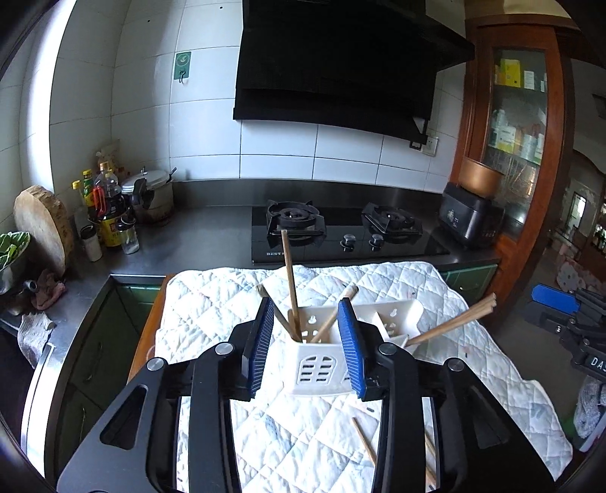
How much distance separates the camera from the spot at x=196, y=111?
77.4 centimeters
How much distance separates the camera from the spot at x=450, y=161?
110.9 centimeters
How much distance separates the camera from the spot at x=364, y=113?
85.5 centimeters
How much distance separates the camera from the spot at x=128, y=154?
77.2 centimeters
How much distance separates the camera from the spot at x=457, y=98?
91.5 centimeters
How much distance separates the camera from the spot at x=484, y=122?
84.6 centimeters
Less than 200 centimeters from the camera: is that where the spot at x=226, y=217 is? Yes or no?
Yes
